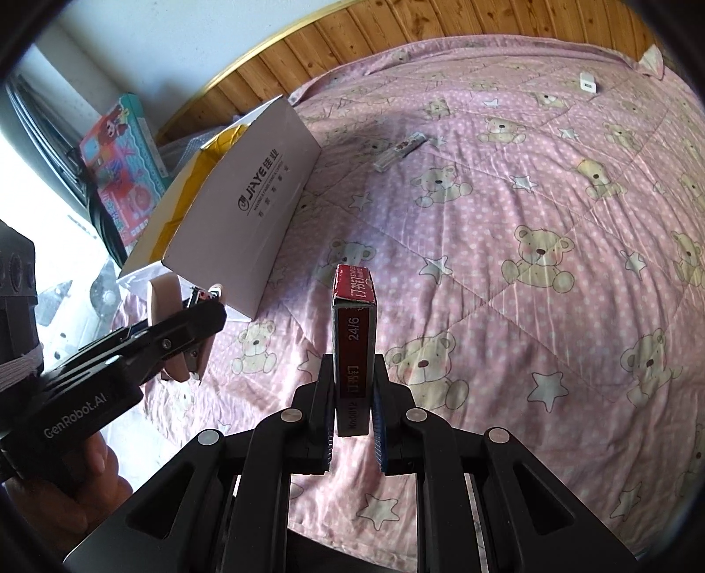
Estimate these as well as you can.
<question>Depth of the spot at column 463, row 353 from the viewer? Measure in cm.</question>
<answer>About 17.0cm from the camera.</answer>
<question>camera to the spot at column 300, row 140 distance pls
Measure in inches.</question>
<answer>13.9in or so.</answer>
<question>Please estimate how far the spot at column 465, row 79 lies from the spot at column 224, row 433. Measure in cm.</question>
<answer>63.7cm or so.</answer>
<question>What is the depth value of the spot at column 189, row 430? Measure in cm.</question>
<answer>Estimated at 24.9cm.</answer>
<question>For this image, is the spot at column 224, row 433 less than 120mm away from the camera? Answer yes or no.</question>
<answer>no</answer>
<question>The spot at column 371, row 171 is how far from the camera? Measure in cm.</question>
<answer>Roughly 31.5cm.</answer>
